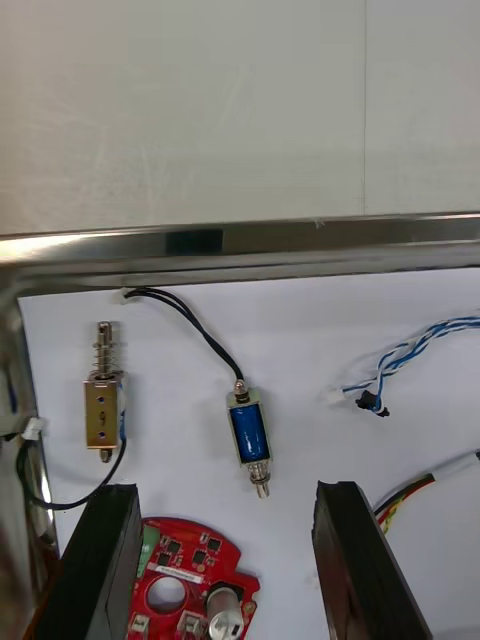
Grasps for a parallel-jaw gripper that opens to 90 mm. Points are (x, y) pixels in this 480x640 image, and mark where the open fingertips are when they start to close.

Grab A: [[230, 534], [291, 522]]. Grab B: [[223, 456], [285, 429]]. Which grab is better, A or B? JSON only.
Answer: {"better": "B", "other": "misses"}

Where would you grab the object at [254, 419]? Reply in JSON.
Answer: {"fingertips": [[209, 446], [292, 425]]}

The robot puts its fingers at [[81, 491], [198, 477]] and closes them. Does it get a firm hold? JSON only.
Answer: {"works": false, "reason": "slips"}

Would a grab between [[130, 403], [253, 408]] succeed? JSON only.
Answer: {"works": false, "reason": "finger_hits_object"}

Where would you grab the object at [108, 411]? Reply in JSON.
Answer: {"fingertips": [[65, 407], [152, 405]]}

